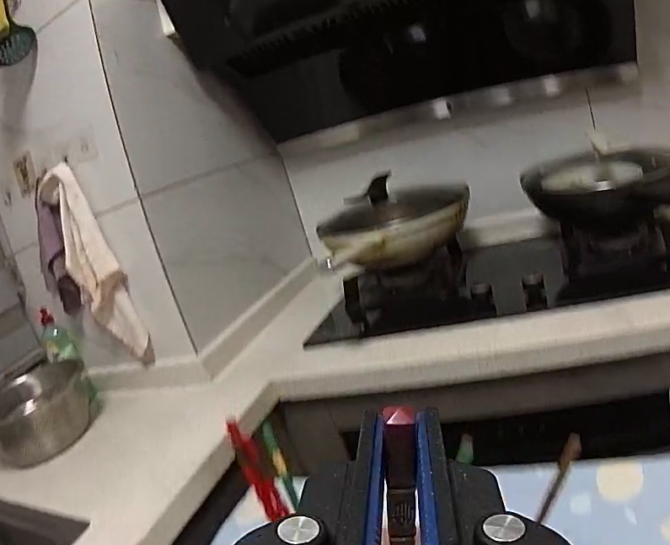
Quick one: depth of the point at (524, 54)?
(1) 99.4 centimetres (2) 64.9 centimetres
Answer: 1
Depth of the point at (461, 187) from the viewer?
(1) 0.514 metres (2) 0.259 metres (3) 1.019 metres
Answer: 3
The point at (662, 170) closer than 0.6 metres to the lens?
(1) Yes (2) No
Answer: 2
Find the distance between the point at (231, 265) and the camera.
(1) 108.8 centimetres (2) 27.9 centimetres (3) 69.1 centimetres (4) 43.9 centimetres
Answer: 1
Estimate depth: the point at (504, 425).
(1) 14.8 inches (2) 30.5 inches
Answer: 2
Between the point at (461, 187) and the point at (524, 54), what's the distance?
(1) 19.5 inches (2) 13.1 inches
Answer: 2
